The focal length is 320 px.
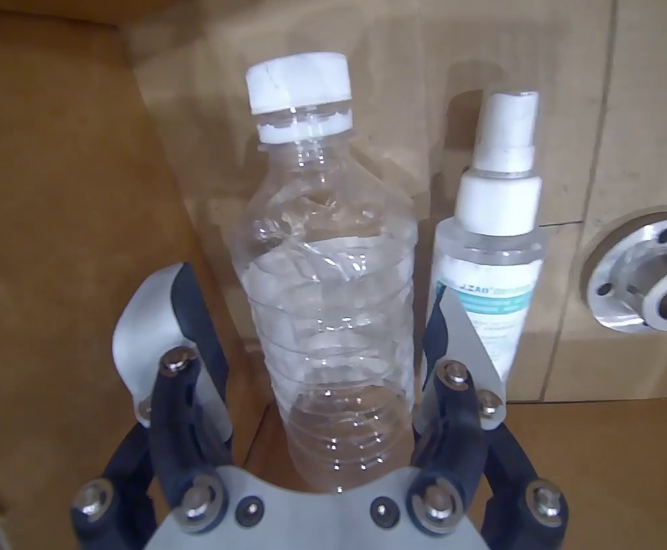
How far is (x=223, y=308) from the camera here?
0.575ft

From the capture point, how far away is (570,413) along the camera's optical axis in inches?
6.78

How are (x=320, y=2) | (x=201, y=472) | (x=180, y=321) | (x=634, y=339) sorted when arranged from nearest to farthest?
1. (x=201, y=472)
2. (x=180, y=321)
3. (x=320, y=2)
4. (x=634, y=339)

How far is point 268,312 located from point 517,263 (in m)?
0.09

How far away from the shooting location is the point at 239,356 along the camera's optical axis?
185 mm

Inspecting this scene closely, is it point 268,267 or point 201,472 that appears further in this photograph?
point 268,267

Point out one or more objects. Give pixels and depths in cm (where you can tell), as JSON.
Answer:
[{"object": "metal flange", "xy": [656, 278], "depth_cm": 11.8}, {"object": "clear bottle", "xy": [324, 255]}, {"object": "small spray bottle", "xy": [497, 268], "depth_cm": 11.3}]

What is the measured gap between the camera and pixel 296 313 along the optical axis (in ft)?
0.32

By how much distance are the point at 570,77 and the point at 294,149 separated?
101mm

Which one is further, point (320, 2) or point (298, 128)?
point (320, 2)

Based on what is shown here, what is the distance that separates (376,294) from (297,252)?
1.07 inches

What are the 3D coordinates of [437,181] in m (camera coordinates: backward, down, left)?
(-0.134, -0.039, -0.043)

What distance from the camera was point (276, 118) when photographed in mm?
91

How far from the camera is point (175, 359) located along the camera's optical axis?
80 millimetres

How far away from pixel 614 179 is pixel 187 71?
6.89 inches

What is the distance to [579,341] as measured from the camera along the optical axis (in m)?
0.16

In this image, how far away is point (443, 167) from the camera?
131 mm

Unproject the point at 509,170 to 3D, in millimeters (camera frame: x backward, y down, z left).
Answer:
(-106, -34, -58)
